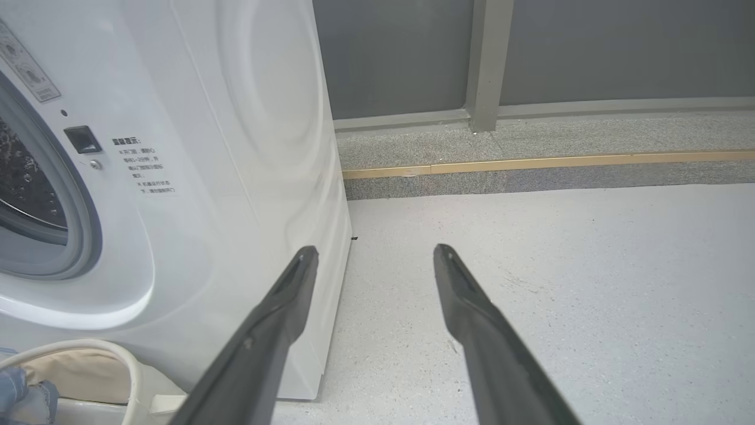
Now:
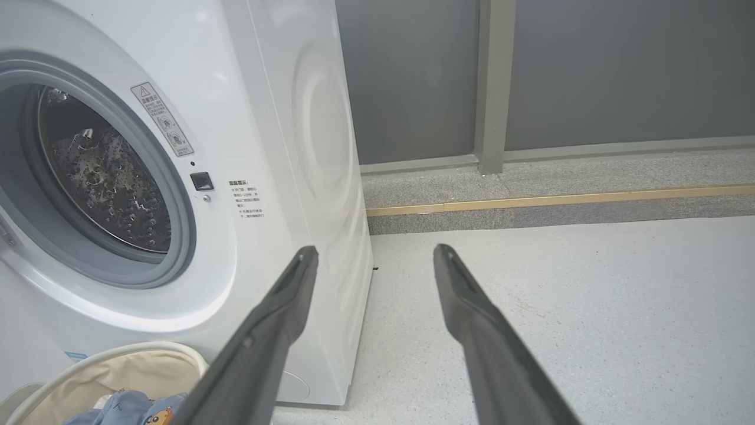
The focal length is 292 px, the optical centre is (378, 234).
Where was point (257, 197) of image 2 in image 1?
[158, 163]
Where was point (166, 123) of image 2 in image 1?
[10, 48]
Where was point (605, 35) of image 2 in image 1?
out of view
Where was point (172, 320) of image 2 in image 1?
[98, 316]
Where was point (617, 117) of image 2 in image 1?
[623, 69]
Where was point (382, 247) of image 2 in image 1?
[362, 213]
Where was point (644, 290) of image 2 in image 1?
[642, 263]
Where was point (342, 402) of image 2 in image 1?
[313, 396]
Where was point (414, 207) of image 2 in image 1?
[397, 169]
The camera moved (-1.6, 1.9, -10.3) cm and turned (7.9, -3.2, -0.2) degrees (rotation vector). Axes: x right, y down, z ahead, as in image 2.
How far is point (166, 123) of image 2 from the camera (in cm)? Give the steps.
In image 1: (10, 48)
Lens distortion: too large to triangulate
Depth: about 32.4 cm
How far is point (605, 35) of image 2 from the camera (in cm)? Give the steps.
In image 1: out of view, so can't triangulate
Depth: about 103.3 cm
